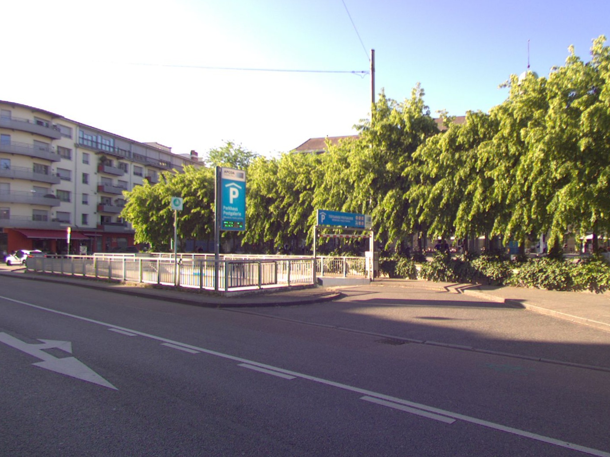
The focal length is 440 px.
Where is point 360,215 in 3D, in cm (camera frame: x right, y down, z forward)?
(235, -54, 1853)

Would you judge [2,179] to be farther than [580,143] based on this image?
Yes

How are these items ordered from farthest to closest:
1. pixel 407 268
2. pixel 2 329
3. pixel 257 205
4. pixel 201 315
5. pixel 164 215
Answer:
pixel 164 215 > pixel 257 205 > pixel 407 268 > pixel 201 315 > pixel 2 329

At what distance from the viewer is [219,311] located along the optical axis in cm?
1164

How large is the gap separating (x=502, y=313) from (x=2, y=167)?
2574 inches

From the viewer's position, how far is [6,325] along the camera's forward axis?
29.5 feet

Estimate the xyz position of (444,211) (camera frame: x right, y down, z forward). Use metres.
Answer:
(5.46, -0.66, 16.96)

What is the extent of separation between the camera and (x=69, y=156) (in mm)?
62291

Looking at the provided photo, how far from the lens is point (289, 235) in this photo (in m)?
27.7

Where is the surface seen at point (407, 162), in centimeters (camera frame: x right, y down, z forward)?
(455, -286, 1945)

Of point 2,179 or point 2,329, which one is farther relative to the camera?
point 2,179

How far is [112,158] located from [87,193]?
23.7 ft

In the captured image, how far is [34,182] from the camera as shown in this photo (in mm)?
55675

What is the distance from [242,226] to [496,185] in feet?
29.1

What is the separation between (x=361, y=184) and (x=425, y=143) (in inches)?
142

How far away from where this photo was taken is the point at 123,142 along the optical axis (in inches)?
2791

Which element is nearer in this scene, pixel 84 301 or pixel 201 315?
pixel 201 315

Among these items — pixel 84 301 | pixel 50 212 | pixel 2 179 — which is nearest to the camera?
pixel 84 301

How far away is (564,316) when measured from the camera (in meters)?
9.51

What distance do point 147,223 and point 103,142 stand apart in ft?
124

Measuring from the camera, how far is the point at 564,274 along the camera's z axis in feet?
44.2

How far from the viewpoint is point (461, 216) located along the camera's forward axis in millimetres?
15797

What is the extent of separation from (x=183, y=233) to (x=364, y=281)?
62.6 feet
